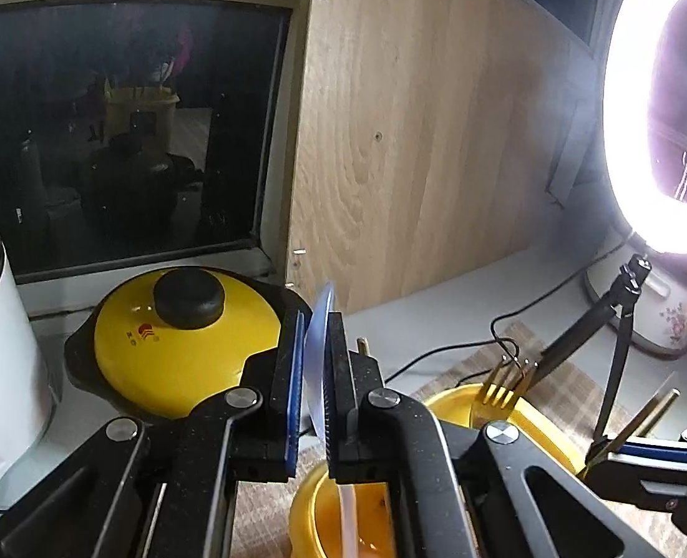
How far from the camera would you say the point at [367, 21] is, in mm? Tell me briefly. Along the camera's viewing axis, the point at [367, 21] is 276 mm out.
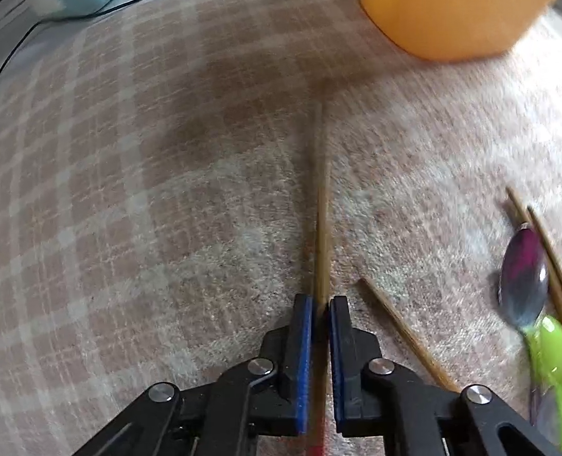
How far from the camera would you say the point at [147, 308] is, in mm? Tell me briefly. Along the camera's viewing axis, the point at [147, 308] is 138 mm out.
